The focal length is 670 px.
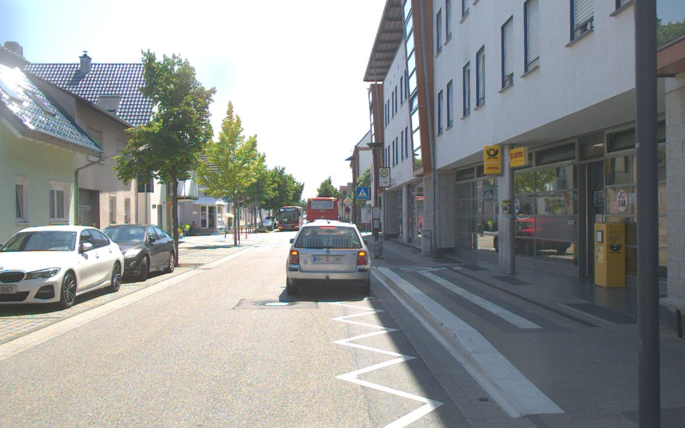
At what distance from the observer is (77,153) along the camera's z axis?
24728mm

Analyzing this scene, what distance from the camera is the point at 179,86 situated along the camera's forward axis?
924 inches

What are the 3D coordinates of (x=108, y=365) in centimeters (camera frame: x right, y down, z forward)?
(-252, 156, 720)

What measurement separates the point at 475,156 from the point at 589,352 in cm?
1330

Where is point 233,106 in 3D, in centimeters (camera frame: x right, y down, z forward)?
(-670, -635, 4139)

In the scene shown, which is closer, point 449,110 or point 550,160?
point 550,160

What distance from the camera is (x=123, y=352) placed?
8.05 meters

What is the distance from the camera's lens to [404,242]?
3628cm

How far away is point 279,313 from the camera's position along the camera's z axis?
36.1 ft

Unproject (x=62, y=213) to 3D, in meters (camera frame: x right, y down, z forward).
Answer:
(-10.57, -0.03, 25.42)

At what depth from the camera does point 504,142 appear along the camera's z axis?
53.1 feet

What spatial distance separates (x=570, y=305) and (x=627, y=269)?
10.1 ft

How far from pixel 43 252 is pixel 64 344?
14.6 ft

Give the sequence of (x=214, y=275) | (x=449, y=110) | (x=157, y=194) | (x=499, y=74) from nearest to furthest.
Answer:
(x=499, y=74)
(x=214, y=275)
(x=449, y=110)
(x=157, y=194)

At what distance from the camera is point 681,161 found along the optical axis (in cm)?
815

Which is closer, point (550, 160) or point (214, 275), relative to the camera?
point (550, 160)

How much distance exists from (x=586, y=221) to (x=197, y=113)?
48.7 ft

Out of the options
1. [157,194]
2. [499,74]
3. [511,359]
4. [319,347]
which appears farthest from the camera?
[157,194]

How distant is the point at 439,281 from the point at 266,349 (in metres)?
7.43

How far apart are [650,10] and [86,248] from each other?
37.4ft

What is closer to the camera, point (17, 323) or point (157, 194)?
point (17, 323)

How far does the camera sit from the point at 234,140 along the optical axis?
41.5 metres

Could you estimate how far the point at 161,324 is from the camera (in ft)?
32.9
